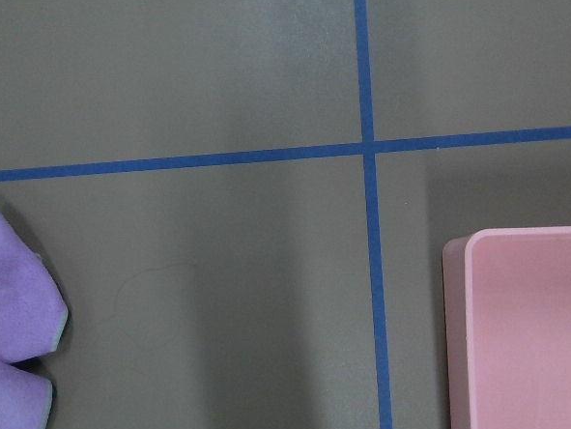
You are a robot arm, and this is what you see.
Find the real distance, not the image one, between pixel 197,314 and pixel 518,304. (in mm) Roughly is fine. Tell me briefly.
Around 267 millimetres.
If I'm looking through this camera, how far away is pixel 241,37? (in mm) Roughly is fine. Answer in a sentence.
It's roughly 392 millimetres from the lens.
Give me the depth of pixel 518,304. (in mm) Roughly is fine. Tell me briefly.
359 millimetres.
